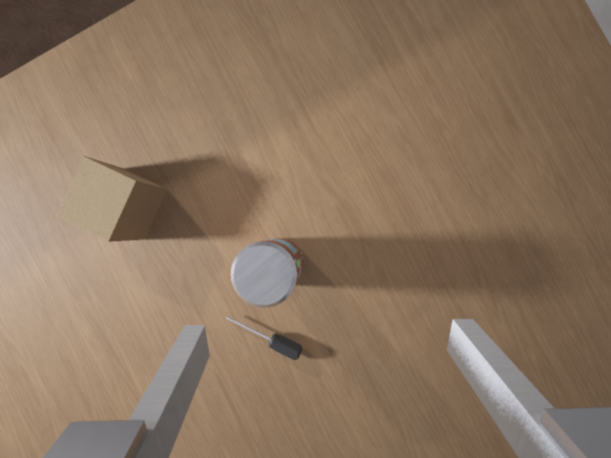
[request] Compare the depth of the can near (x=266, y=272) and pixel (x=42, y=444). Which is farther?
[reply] Pixel (x=42, y=444)
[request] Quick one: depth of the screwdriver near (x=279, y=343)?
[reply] 371 mm
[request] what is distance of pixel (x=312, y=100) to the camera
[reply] 392 mm
